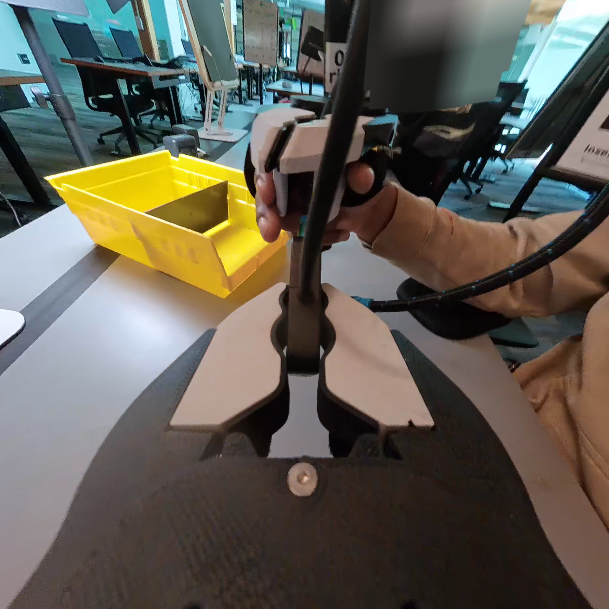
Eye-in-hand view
1. Estimate, in the real 3D scene, the distance from the point at (x=390, y=198) to the slim black switch at (x=301, y=329). In inches, please. Reply in plain English.
roughly 8.8 inches
2. The yellow bin at (x=108, y=211) or the table at (x=99, y=346), which one's closer? Reply in plain English.
It's the table.
3. The point at (x=116, y=88) is how far from the camera (inches)? Reply in plain English.
Roughly 95.1 inches.
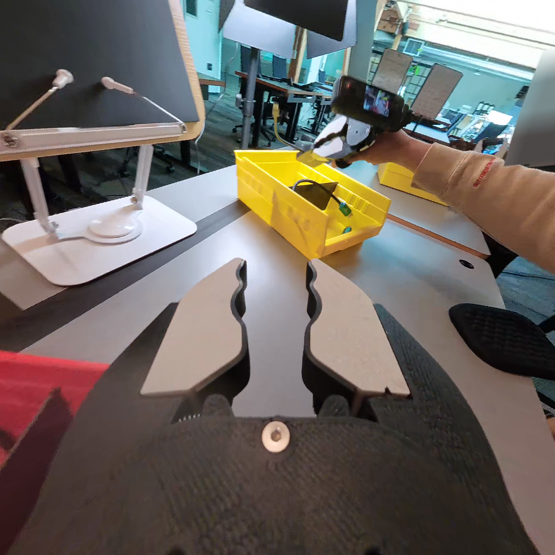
4. Estimate, in the real 3D scene, the distance from the grey table at (x=390, y=285) to the black panel at (x=315, y=192). In inches, please. Reply in plain English.
roughly 10.2 inches
5. The grey table at (x=390, y=285) or the point at (x=3, y=181), which one's closer? Reply in plain English.
It's the grey table at (x=390, y=285).
6. The point at (x=8, y=323) is how far from the camera (inches)? Reply in plain English.
Roughly 9.7 inches.
